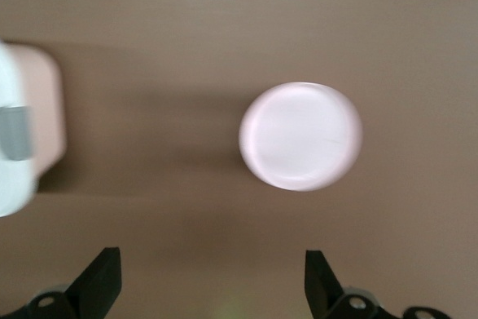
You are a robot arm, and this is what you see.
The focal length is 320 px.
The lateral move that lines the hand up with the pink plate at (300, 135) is 123 mm right.
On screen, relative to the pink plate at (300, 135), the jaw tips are lower.
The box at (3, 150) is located 355 mm from the end effector's fingertips.
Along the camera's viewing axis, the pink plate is 538 mm out.
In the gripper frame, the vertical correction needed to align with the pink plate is 27 mm up.
